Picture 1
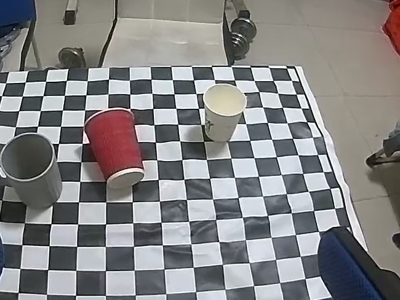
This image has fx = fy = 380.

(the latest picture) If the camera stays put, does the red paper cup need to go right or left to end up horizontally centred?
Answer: right
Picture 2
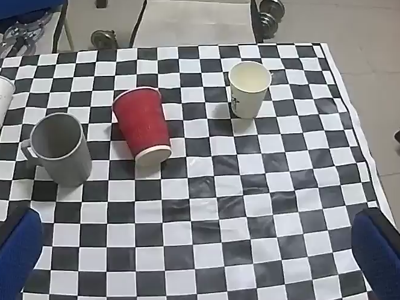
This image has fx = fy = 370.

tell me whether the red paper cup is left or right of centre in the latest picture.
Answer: left
